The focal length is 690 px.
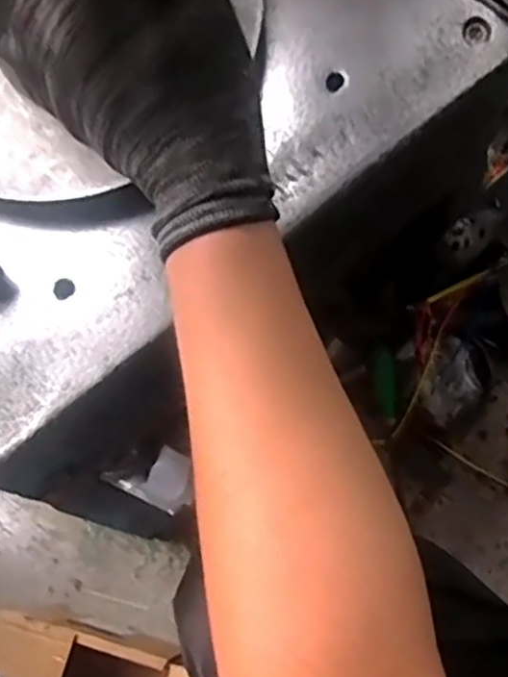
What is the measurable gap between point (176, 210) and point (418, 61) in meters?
0.247

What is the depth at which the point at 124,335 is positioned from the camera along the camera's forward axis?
17.53 inches

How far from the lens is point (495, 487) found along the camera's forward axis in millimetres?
804

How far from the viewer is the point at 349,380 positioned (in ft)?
2.584

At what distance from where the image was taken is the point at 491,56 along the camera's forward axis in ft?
1.604

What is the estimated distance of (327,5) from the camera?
51.8 cm

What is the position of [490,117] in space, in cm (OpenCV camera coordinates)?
(19.0, -17.1, 57.0)

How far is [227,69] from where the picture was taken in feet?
1.101

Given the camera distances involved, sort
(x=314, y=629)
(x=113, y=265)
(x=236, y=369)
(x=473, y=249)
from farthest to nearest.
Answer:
1. (x=473, y=249)
2. (x=113, y=265)
3. (x=236, y=369)
4. (x=314, y=629)

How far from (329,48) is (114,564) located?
612 millimetres

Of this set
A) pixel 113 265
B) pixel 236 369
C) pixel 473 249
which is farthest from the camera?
pixel 473 249

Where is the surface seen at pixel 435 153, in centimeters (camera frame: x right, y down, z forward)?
(15.7, -15.4, 61.2)

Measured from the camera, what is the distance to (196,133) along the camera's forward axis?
0.332m

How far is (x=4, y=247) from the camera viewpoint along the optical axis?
1.596 ft

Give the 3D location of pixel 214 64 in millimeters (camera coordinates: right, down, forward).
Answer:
(-16, -117, 333)

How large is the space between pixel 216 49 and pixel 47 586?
690mm

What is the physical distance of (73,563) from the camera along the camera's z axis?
836 mm

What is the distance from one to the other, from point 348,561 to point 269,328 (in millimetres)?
110

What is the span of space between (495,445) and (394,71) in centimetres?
49.6

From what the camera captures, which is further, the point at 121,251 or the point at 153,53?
the point at 121,251

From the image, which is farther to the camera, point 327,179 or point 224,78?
point 327,179

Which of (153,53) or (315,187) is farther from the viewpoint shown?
(315,187)

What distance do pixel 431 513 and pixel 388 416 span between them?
13.4 cm
